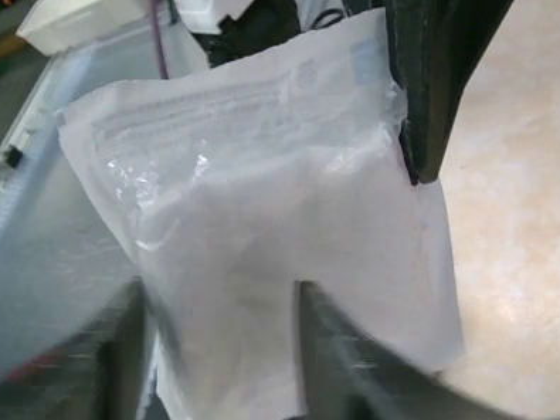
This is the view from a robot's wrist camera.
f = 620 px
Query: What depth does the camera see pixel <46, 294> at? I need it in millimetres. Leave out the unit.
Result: 656
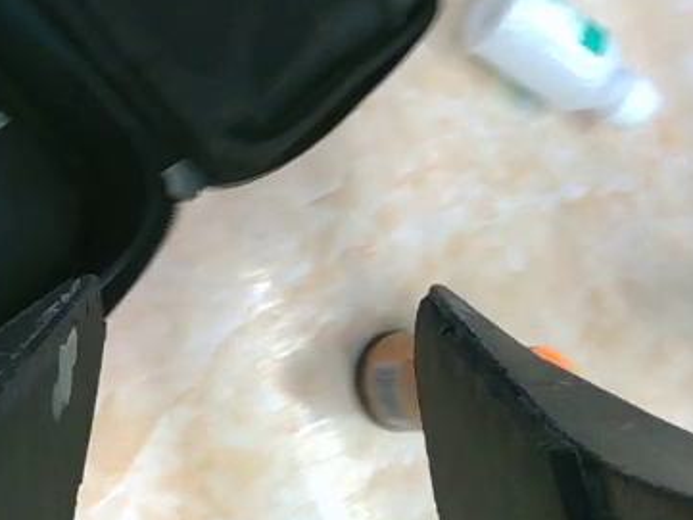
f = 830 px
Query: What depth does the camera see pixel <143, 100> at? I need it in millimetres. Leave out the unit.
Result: 250
